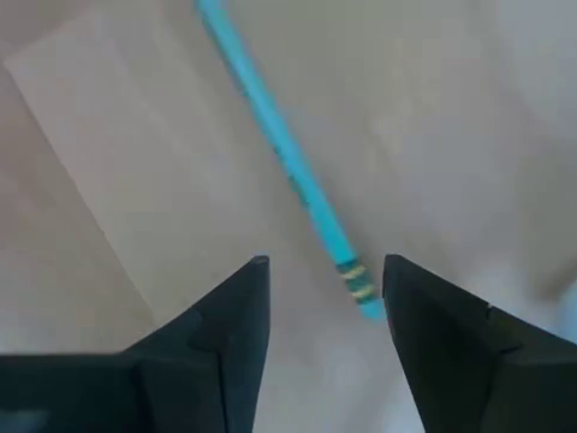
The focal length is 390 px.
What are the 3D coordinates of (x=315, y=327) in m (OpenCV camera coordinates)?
(0.009, 0.037, 0.128)

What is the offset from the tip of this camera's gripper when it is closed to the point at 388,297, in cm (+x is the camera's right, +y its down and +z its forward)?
(1.6, 0.2, -0.8)

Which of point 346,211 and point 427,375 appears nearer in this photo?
point 427,375

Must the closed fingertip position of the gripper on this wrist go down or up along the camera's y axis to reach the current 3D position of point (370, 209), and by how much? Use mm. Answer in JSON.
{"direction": "up", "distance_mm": 21}

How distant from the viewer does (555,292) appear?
128 millimetres

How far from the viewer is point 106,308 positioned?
5.00 inches

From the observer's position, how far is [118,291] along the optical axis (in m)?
0.127

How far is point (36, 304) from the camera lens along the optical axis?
0.127 metres

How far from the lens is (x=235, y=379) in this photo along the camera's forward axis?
7.7cm

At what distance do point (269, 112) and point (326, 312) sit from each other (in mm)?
68

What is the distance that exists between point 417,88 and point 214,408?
0.112m

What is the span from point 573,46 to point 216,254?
13.7 cm

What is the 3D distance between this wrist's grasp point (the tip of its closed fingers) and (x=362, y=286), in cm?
2.2

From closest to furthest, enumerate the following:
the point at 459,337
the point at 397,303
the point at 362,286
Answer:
the point at 459,337
the point at 397,303
the point at 362,286

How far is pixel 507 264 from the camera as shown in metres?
0.128

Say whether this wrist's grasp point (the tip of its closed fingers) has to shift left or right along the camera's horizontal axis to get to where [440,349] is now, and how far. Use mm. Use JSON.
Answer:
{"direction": "right", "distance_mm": 19}

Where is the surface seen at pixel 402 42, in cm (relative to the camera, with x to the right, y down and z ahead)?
(3.8, -5.7, 12.8)

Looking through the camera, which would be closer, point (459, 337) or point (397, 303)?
point (459, 337)

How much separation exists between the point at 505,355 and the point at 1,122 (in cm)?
15.4

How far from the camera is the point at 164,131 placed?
128 millimetres

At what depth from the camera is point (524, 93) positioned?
128 millimetres

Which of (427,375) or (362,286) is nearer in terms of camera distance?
(427,375)

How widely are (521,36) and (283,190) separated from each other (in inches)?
3.72

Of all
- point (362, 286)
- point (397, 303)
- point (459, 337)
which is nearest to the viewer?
point (459, 337)

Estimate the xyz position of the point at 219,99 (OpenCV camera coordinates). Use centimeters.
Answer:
(-2.3, -3.9, 12.8)

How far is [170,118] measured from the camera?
0.128m

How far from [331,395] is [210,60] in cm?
11.7
